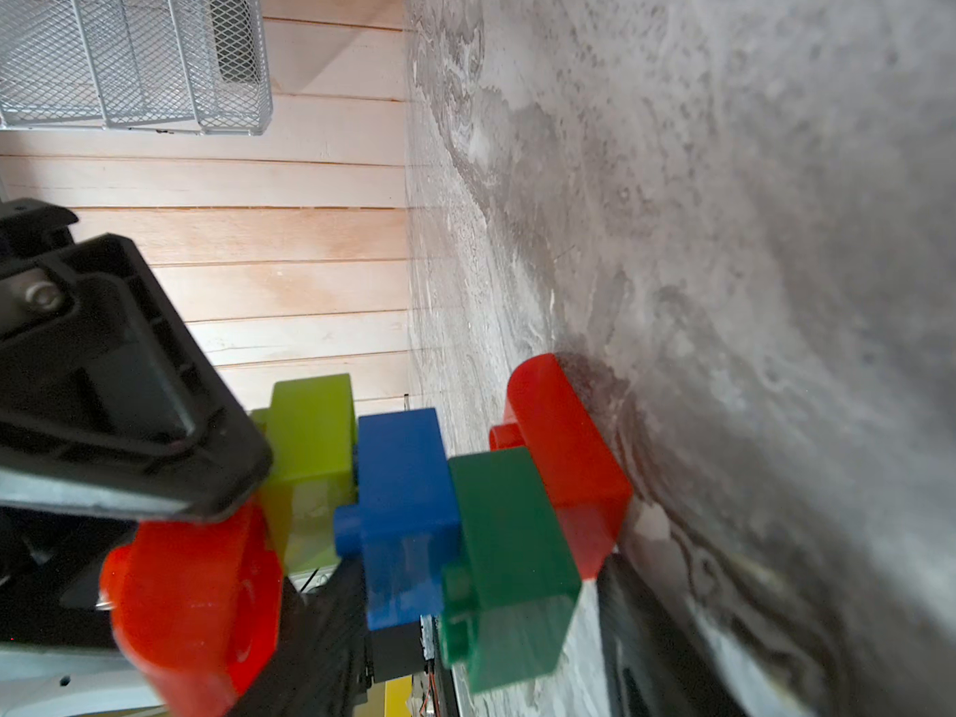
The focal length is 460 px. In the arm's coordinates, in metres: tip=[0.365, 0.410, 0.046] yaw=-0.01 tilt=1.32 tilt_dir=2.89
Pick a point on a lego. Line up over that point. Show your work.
Lego: at (514, 578)
Spot straight below the gripper: (489, 583)
Offset right in the image ≈ 0.013 m
Offset up in the image ≈ 0.011 m
Image right, in the arm's axes = (cos(yaw), sin(yaw)) = (cos(-0.01), sin(-0.01)) = (1.000, -0.010)
Image up, in the arm's axes = (-sin(yaw), cos(yaw)) = (0.010, 1.000)
Move = offset right × image right + offset up × image up = 0.013 × (1.000, -0.010) + 0.011 × (0.010, 1.000) = (0.013, 0.011) m
New position = tip + move = (0.365, 0.410) + (0.013, 0.011) = (0.378, 0.421) m
Length of the move = √(0.013² + 0.011²) = 0.017 m
Lined up already (within 0.02 m)? 0.017 < 0.02, so yes
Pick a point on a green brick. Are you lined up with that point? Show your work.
Green brick: at (310, 422)
Spot straight below the gripper: (489, 583)
Offset right in the image ≈ -0.031 m
Offset up in the image ≈ 0.024 m
Image right, in the arm's axes = (cos(yaw), sin(yaw)) = (cos(-0.01), sin(-0.01)) = (1.000, -0.010)
Image up, in the arm's axes = (-sin(yaw), cos(yaw)) = (0.010, 1.000)
Move = offset right × image right + offset up × image up = -0.031 × (1.000, -0.010) + 0.024 × (0.010, 1.000) = (-0.031, 0.024) m
New position = tip + move = (0.365, 0.410) + (-0.031, 0.024) = (0.334, 0.434) m
Length of the move = √((-0.031)² + 0.024²) = 0.039 m
Lined up (within 0.02 m)? 0.039 ≥ 0.02, so no
